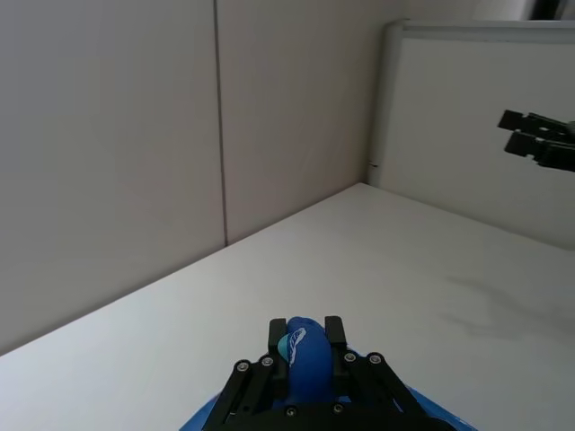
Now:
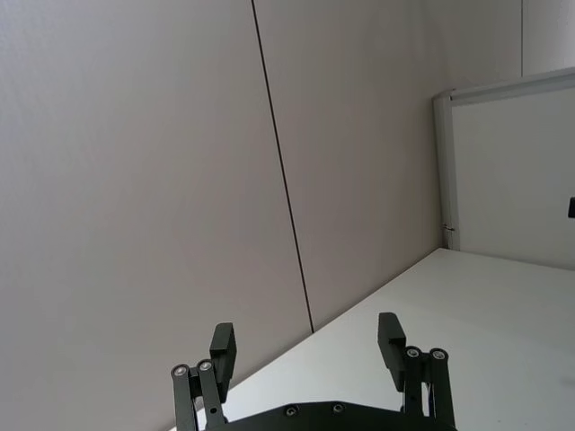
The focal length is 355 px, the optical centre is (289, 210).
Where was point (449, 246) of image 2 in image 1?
[369, 182]
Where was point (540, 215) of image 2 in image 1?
[456, 162]
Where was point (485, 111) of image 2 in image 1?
[433, 50]
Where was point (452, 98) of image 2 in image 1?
[405, 28]
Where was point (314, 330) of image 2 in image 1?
[228, 243]
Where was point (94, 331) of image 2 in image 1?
out of view
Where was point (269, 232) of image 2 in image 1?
[195, 131]
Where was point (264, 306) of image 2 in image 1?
[179, 211]
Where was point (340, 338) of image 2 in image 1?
[254, 253]
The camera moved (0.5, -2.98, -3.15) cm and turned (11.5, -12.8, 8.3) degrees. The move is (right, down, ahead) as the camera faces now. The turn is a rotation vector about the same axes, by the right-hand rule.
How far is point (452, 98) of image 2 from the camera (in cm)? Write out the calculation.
In image 1: (405, 28)
Lens distortion: small
Without the rotation = (405, 28) rotated by (-11.5, 12.8, -8.3) degrees = (462, 78)
Disparity in y = 78 - 98 = -20 px
Pixels from centre = 78 - 210 = -132 px
Depth = (focal length * move down - pixels from centre * move ahead) / disparity = (355 * (-2.98) - (-132) * (-3.15)) / (-20) = (-1057.9 - 415.8) / (-20) = -1473.7 / (-20) = 73.7 cm
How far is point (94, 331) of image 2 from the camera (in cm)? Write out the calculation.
In image 1: out of view, so can't triangulate
Depth by eye ≈ 39.8 cm
